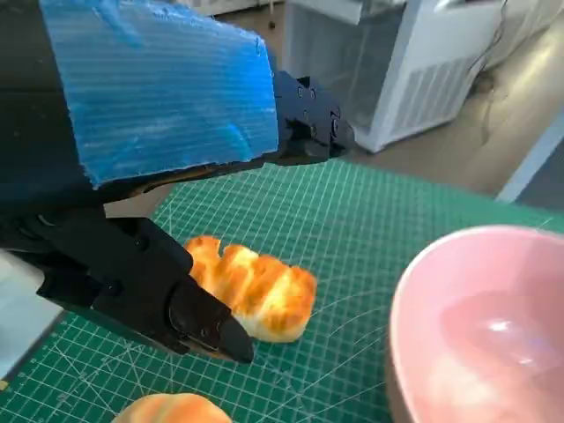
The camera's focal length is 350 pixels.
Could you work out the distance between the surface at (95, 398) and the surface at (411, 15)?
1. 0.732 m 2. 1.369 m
2
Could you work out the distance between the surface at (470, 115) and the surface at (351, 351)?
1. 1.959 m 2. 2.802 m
1
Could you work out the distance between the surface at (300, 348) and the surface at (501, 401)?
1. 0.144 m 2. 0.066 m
1
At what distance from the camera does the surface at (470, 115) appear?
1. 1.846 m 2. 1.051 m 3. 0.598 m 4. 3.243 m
1
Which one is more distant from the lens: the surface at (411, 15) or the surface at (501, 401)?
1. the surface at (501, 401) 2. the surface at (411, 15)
2
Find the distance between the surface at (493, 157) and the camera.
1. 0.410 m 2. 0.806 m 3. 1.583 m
3
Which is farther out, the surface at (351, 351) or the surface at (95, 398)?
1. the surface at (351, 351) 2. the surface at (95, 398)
1
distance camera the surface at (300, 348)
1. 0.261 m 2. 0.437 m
1
